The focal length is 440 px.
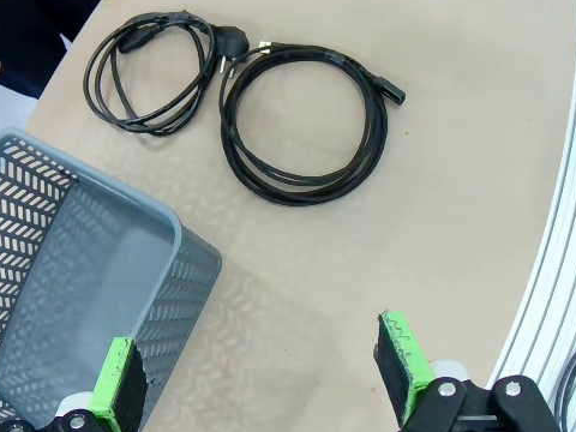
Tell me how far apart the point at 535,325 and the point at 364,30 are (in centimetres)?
41.6

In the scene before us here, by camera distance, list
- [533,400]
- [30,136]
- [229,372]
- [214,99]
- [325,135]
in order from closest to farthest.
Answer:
[533,400] → [30,136] → [229,372] → [325,135] → [214,99]

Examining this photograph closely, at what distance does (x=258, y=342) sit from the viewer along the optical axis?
385 millimetres

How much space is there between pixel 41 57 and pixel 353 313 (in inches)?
34.10

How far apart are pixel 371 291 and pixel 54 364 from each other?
34.0 cm

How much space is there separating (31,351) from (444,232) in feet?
1.48

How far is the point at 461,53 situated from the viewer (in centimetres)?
41.3

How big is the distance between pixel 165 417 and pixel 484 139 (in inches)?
16.22

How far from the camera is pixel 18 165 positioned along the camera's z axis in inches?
14.24

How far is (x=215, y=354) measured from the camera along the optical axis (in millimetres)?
388

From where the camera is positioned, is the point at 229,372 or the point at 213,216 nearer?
the point at 229,372

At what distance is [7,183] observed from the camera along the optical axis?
358 millimetres

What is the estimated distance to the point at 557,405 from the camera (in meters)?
0.45

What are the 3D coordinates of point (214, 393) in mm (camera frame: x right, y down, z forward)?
(-67, 167, 381)

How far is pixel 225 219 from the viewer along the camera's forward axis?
41.5 cm

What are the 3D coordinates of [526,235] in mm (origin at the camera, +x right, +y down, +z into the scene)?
(226, 20, 368)

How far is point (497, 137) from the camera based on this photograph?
390 mm

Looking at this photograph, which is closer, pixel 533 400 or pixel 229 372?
pixel 533 400

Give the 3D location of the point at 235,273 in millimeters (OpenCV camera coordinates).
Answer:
(-48, 54, 402)

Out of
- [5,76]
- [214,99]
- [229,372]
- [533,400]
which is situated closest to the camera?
[533,400]

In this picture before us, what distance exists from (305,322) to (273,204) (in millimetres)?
114

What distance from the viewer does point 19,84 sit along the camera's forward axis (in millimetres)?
831
